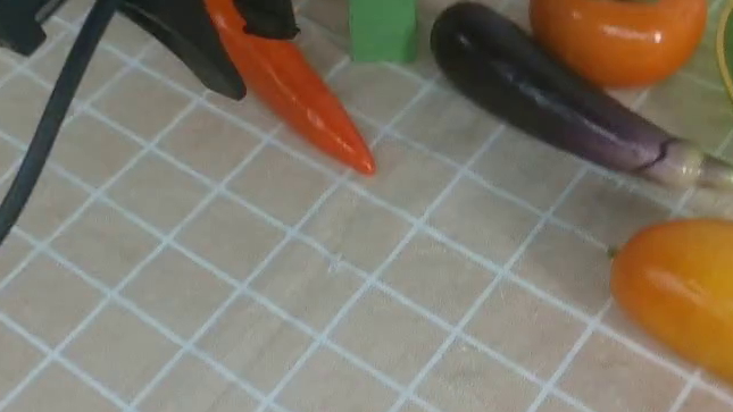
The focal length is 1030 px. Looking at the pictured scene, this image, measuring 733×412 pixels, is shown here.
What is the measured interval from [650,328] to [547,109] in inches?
5.07

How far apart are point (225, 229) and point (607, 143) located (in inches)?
7.58

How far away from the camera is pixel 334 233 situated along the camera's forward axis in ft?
1.683

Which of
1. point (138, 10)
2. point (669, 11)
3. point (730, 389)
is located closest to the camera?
point (138, 10)

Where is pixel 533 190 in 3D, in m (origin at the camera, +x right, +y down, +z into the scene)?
(0.084, -0.008, 0.525)

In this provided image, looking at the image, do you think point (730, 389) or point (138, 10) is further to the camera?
point (730, 389)

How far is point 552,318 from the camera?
481mm

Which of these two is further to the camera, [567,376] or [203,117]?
[203,117]

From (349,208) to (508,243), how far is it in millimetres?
81

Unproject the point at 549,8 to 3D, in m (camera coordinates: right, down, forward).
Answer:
(0.092, -0.100, 0.534)

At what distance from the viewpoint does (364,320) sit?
48.3 cm

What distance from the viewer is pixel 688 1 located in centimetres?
52.8

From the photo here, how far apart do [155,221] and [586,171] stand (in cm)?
22.0

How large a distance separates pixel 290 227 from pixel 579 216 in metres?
0.143

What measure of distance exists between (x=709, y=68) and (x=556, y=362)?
20.1cm

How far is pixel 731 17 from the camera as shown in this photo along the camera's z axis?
0.538 metres

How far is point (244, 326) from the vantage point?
482 mm

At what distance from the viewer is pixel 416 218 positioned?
0.517m

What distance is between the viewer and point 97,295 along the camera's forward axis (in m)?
0.493

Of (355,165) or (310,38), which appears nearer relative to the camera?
(355,165)

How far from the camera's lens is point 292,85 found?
0.539 meters

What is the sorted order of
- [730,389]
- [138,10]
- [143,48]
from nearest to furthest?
[138,10]
[730,389]
[143,48]

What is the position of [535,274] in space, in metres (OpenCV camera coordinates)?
(0.081, 0.033, 0.495)
